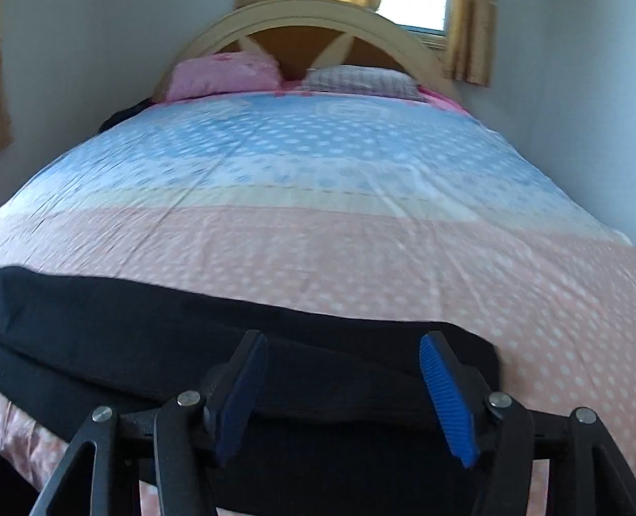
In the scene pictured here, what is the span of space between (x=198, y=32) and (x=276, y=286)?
199.2cm

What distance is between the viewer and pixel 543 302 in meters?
0.291

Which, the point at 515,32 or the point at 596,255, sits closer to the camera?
the point at 596,255

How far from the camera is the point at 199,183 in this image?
564 mm

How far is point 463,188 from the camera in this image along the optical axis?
55.1cm

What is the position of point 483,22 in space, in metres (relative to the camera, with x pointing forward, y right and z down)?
(1.234, 0.918, -1.365)

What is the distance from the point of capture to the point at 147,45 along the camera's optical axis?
1.527 meters

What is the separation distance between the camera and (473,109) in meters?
1.653

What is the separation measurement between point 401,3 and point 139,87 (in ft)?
5.965

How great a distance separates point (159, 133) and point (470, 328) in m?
1.043

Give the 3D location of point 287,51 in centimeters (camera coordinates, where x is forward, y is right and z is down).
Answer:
(153.5, -20.1, -119.5)

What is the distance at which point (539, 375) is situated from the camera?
22.1 centimetres

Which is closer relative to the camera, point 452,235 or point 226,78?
point 452,235

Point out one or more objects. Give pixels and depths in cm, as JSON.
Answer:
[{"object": "striped pillow", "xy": [364, 80], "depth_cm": 134.7}, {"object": "cream headboard", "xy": [317, 22], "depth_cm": 141.1}, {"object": "pants", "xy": [133, 327], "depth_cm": 23.5}, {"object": "pink pillow", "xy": [226, 74], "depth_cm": 128.2}]

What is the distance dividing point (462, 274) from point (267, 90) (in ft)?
4.398

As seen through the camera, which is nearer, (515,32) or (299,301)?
(299,301)

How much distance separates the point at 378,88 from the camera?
1332 mm

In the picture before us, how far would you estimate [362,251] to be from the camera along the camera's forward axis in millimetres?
389
